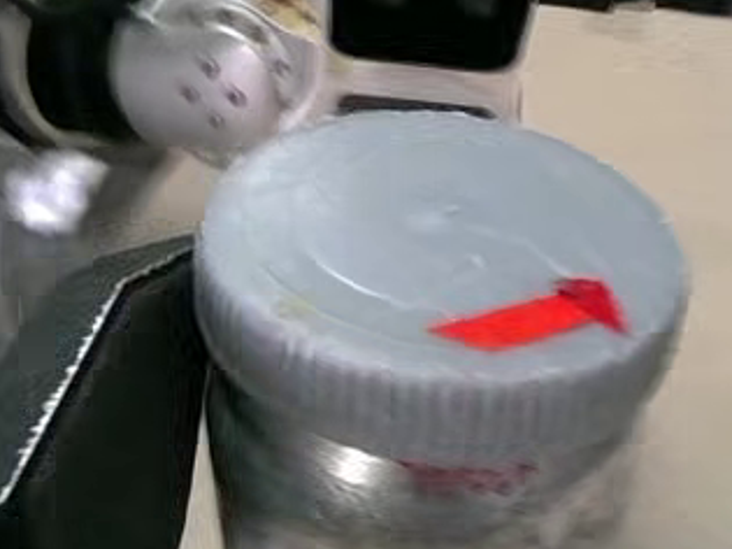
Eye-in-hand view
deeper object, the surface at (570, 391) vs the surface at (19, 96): surface at (19, 96)
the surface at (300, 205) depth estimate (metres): 0.088
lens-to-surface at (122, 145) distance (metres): 0.337
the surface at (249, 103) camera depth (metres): 0.298
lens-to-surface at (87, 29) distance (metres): 0.305
